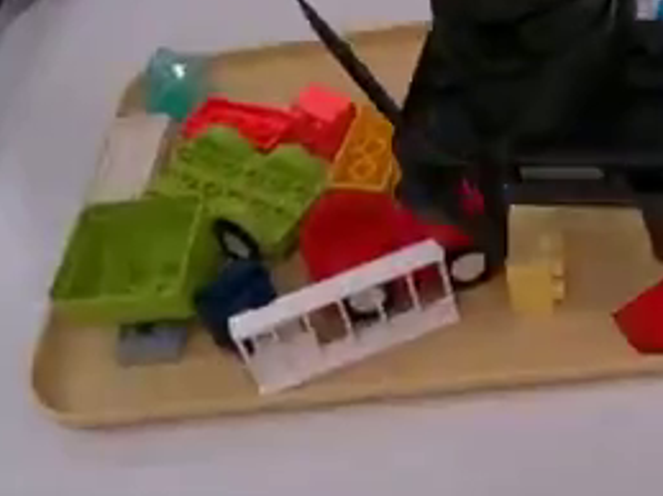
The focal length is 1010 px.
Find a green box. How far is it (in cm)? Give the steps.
Location: (139, 256)
Edges: (62, 259), (218, 259)
Size in the image = 218 - 62 = 156 px
True size ~ 7.4 cm
Distance = focal length * true size / size in the image = 1010 * 7.4 / 156 = 47.9 cm
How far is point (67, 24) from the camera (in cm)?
71.0
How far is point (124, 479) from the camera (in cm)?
43.4
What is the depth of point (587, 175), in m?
0.349
